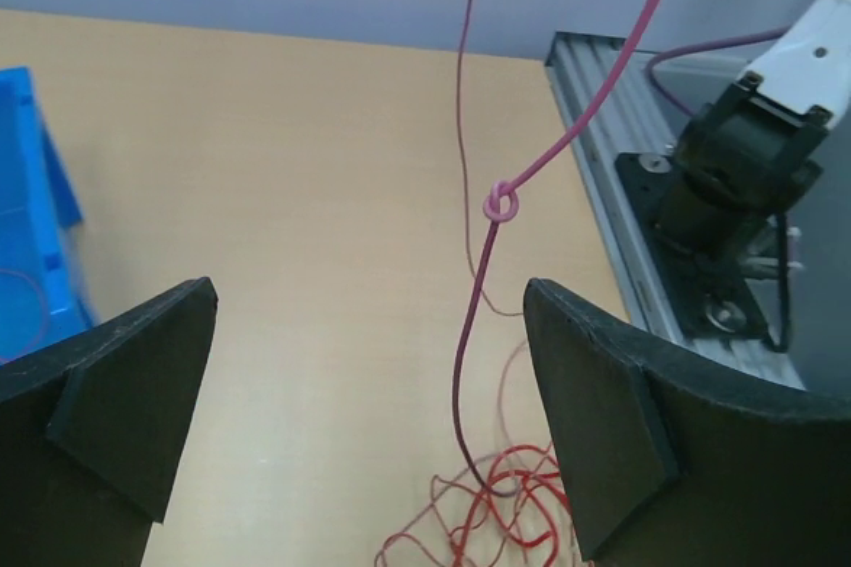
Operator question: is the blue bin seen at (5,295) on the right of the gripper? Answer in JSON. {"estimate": false}
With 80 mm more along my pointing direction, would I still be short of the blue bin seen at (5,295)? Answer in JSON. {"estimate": true}
